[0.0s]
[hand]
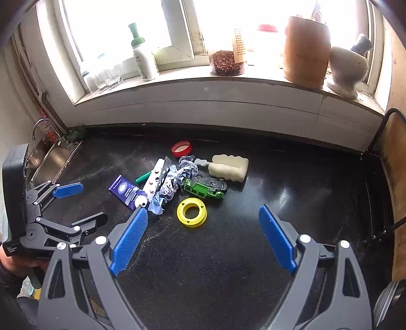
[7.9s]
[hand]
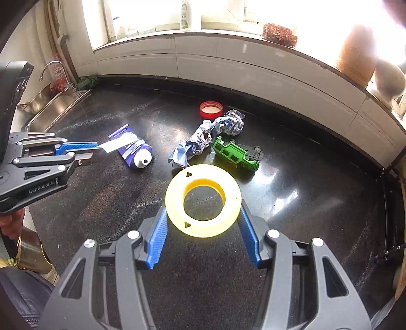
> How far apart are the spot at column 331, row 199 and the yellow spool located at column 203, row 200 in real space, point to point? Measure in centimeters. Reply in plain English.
The real-world distance between the spot at column 331, row 199 and the yellow spool located at column 203, row 200 is approximately 23.7 centimetres.
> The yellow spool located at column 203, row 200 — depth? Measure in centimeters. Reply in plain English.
Relative to the camera, the yellow spool located at column 203, row 200 sits at a depth of 22.3 centimetres.
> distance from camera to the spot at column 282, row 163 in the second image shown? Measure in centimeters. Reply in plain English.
Looking through the camera, the spot at column 282, row 163 in the second image shown is about 25.8 centimetres away.
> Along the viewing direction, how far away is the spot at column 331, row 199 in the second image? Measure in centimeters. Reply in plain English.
The scene depth at the spot at column 331, row 199 in the second image is 21.2 centimetres.
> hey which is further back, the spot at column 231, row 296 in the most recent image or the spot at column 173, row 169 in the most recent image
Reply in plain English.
Of the spot at column 231, row 296 in the most recent image and the spot at column 173, row 169 in the most recent image, the one with the larger depth is the spot at column 173, row 169 in the most recent image.
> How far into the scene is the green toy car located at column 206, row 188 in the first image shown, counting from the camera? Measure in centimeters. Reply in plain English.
Along the camera's viewing axis, the green toy car located at column 206, row 188 in the first image shown is 29.5 centimetres out.
